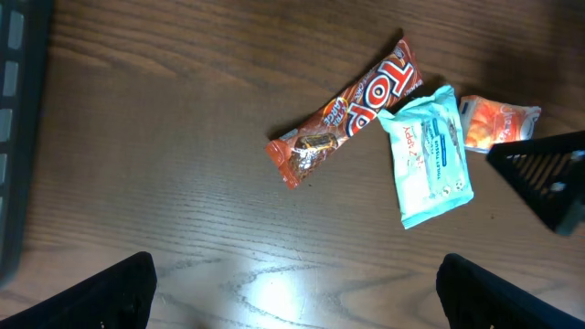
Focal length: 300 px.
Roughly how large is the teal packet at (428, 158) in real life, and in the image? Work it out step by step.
Actual span ≈ 12.1 cm
Endpoints: (415, 99), (440, 214)
Apparent span = √((440 - 415)² + (214 - 99)²) = 118 px
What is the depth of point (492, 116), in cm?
29.0
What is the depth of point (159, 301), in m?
0.31
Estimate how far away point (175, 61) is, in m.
0.28
